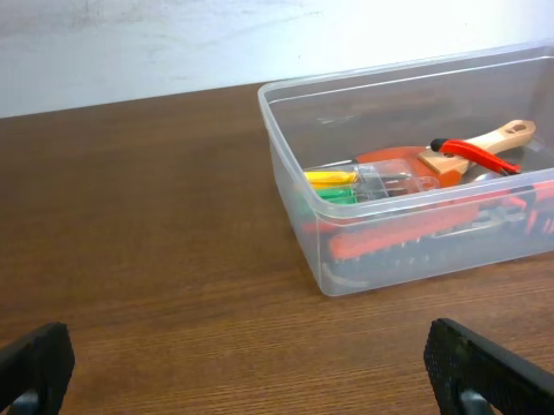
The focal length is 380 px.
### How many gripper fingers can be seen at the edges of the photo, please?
Two fingers

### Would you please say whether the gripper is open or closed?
The gripper is open.

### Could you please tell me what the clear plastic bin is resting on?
The clear plastic bin is resting on a brown wooden surface.

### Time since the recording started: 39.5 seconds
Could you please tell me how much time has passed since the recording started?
39.5 seconds have passed since the recording started.

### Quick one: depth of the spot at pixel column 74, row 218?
Around 370 millimeters.

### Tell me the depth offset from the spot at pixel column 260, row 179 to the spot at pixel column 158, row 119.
Close to 125 millimeters.

